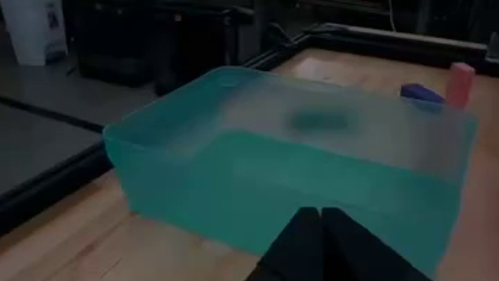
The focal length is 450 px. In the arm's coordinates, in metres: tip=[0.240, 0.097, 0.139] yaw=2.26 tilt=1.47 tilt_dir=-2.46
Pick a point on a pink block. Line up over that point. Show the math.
Pink block: at (460, 84)
Spot straight below the gripper: below the image
Error right in the image ≈ 0.181 m
Error up in the image ≈ 0.373 m
Image right, in the arm's axes = (cos(yaw), sin(yaw)) = (cos(2.26), sin(2.26)) = (-0.636, 0.772)
Image up, in the arm's axes = (-sin(yaw), cos(yaw)) = (-0.772, -0.636)
Move = error right · image right + error up · image up = 0.181 · (-0.636, 0.772) + 0.373 · (-0.772, -0.636) = (-0.403, -0.097) m
Target = tip + move = (0.240, 0.097) + (-0.403, -0.097) = (-0.163, 0.000) m
Length of the move = √((-0.403)² + (-0.097)²) = 0.415 m
Lined up already (within 0.02 m)? 0.415 ≥ 0.02, so no
